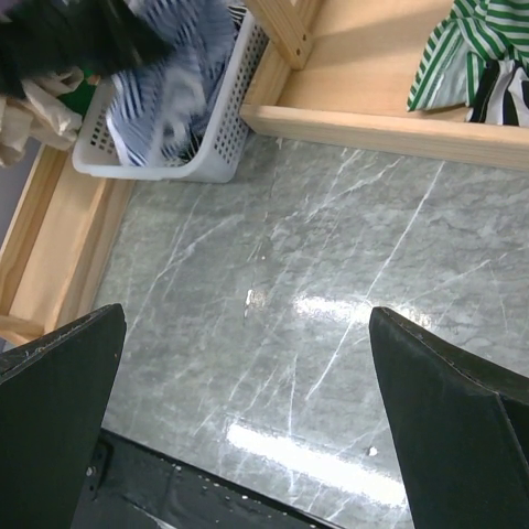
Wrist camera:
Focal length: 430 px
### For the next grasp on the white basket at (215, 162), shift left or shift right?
Left.

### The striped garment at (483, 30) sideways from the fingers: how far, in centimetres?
20.8 centimetres right.

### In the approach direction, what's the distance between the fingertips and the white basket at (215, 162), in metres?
0.342 metres.

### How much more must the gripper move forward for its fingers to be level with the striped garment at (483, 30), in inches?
13.2 inches.

